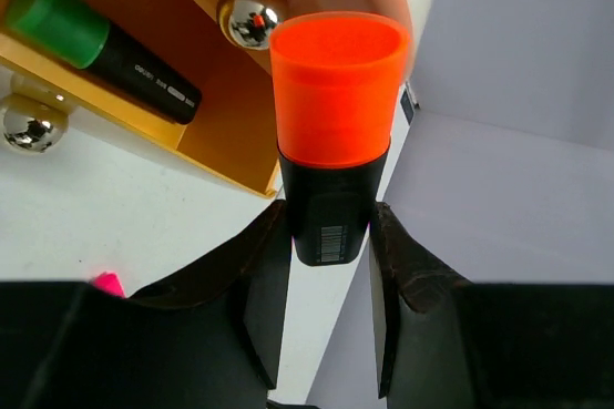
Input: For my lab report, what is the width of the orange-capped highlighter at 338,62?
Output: In reality, the orange-capped highlighter at 338,62 is 0.027 meters wide.
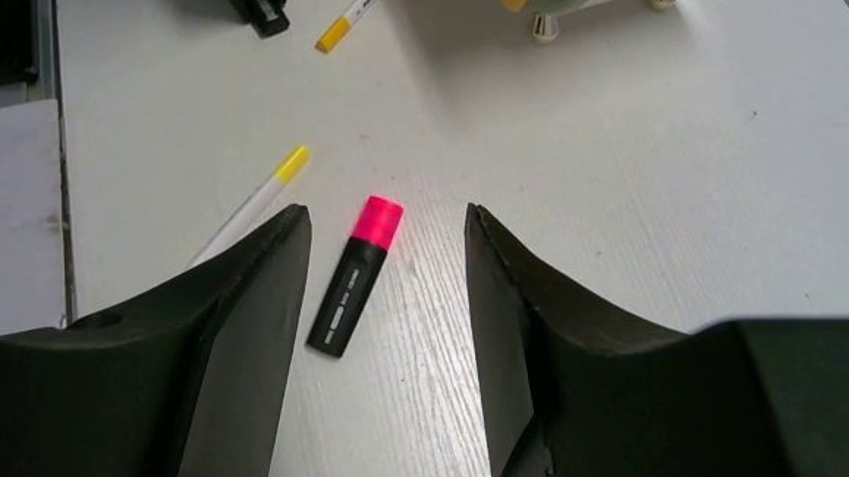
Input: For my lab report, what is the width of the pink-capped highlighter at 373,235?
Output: In reality, the pink-capped highlighter at 373,235 is 0.024 meters wide.
